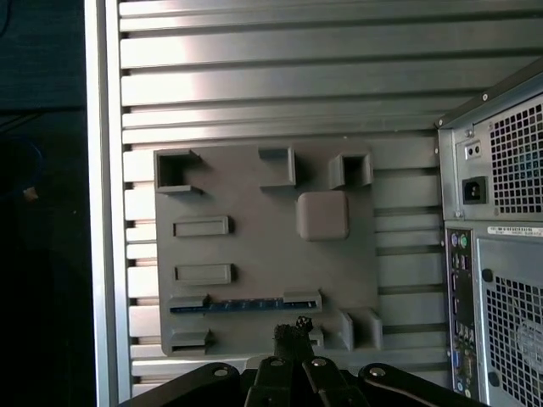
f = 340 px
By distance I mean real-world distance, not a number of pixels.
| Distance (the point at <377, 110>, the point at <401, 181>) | 7.7 cm |
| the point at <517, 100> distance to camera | 24.0 cm |
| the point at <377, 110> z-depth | 34.4 cm |
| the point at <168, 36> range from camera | 35.0 cm |
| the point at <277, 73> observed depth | 34.6 cm |
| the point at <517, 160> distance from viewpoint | 24.8 cm |
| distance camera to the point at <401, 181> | 34.2 cm |
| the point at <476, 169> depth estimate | 29.7 cm |
